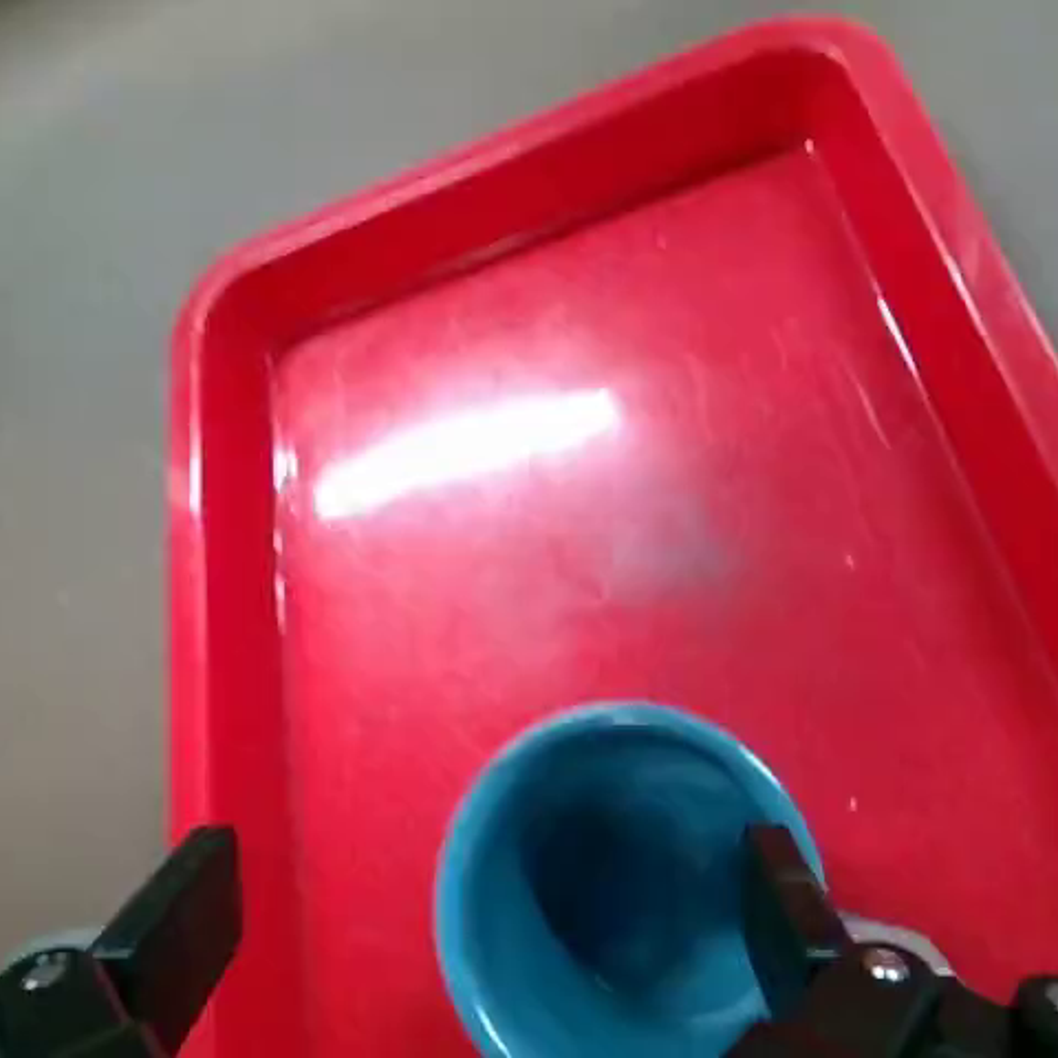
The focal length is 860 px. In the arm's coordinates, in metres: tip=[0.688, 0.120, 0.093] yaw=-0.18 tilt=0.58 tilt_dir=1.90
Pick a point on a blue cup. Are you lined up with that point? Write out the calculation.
Blue cup: at (609, 893)
Going straight down, the gripper lands at: (598, 844)
Offset right in the image ≈ 0.001 m
Offset up in the image ≈ -0.011 m
Image right, in the arm's axes = (cos(yaw), sin(yaw)) = (cos(-0.18), sin(-0.18)) = (0.984, -0.179)
Image up, in the arm's axes = (-sin(yaw), cos(yaw)) = (0.179, 0.984)
Move = offset right × image right + offset up × image up = 0.001 × (0.984, -0.179) + (-0.011) × (0.179, 0.984) = (-0.001, -0.011) m
New position = tip + move = (0.688, 0.120) + (-0.001, -0.011) = (0.687, 0.109) m
Length of the move = √((-0.001)² + (-0.011)²) = 0.011 m
Lined up (within 0.02 m)? 0.011 < 0.02, so yes
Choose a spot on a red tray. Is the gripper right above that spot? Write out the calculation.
Red tray: at (497, 530)
Going straight down, the gripper lands at: (598, 844)
Offset right in the image ≈ -0.034 m
Offset up in the image ≈ 0.097 m
Image right, in the arm's axes = (cos(yaw), sin(yaw)) = (cos(-0.18), sin(-0.18)) = (0.984, -0.179)
Image up, in the arm's axes = (-sin(yaw), cos(yaw)) = (0.179, 0.984)
Move = offset right × image right + offset up × image up = -0.034 × (0.984, -0.179) + 0.097 × (0.179, 0.984) = (-0.016, 0.102) m
New position = tip + move = (0.688, 0.120) + (-0.016, 0.102) = (0.672, 0.222) m
Length of the move = √((-0.016)² + 0.102²) = 0.103 m
Lined up (within 0.02 m)? 0.103 ≥ 0.02, so no
